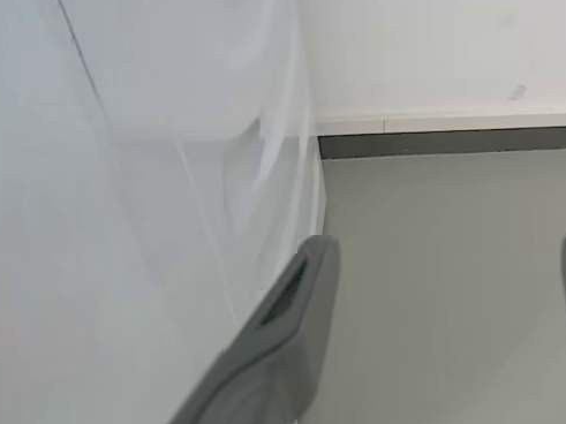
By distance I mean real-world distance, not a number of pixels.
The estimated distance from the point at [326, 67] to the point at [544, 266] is 17.2in.
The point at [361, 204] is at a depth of 33.9in.
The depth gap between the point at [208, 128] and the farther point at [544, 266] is 12.7in.
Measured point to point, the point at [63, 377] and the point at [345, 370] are 13.5in apart.
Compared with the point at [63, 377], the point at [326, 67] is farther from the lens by 20.6in.
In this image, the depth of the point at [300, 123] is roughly 28.2in.
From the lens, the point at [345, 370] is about 24.9in away.
